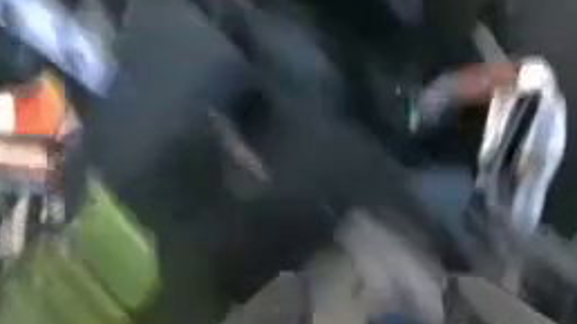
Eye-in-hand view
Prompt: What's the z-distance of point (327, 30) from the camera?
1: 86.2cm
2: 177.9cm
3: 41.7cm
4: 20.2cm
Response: 4

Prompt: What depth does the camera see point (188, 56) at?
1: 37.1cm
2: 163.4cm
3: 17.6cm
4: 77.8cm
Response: 3

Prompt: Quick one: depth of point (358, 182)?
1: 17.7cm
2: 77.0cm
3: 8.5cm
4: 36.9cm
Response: 1

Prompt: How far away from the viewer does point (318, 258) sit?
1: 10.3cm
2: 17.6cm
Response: 2

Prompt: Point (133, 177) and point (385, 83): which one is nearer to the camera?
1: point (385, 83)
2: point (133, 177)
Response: 2

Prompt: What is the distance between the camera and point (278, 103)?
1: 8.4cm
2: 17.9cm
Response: 2

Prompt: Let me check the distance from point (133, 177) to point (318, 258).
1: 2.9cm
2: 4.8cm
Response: 2

